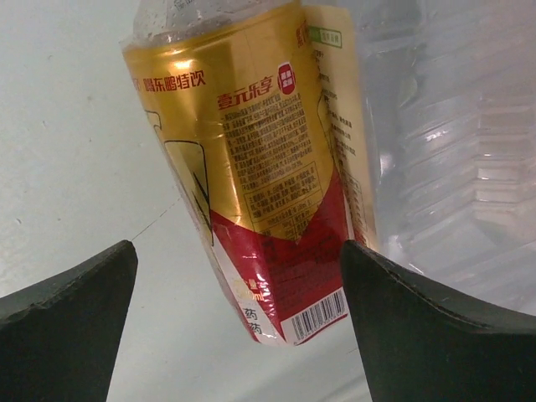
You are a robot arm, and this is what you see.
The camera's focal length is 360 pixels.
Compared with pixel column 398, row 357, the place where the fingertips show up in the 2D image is higher.
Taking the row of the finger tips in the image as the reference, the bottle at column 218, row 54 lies above it.
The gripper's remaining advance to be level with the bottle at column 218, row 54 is 20 mm.
